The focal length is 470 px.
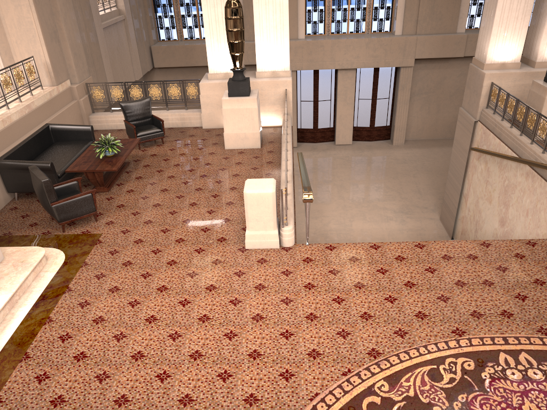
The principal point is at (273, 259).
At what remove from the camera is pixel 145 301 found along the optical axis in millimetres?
5266

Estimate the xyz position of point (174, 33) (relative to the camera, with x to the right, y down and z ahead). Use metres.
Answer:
(-3.42, -7.81, 16.33)

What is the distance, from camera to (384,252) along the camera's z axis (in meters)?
5.93

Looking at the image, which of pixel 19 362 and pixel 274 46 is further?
pixel 274 46

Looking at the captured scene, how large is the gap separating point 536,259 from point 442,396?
2662mm

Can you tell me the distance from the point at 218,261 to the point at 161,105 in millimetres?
13261

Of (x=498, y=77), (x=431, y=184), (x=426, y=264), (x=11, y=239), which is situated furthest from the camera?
(x=431, y=184)

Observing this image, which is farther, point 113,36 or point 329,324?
point 113,36

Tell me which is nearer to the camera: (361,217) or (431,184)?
(361,217)

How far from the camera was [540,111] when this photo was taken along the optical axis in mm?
8761

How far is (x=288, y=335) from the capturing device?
4717 mm

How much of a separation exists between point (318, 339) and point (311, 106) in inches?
551

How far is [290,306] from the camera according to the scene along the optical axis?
5.10m

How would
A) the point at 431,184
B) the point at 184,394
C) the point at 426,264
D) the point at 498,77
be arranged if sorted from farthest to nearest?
1. the point at 431,184
2. the point at 498,77
3. the point at 426,264
4. the point at 184,394

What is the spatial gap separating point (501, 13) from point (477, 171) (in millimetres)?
3081

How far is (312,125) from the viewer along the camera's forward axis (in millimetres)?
17474

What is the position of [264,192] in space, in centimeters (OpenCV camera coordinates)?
(-11, -80, 569)

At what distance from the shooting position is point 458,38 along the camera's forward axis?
602 inches

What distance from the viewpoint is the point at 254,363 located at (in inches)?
174

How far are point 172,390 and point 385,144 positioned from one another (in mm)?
15264

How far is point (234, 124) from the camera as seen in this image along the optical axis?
8970mm

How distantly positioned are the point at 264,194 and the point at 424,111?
13.7 meters

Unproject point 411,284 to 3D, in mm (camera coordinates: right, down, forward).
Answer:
(1563, 287, 5347)
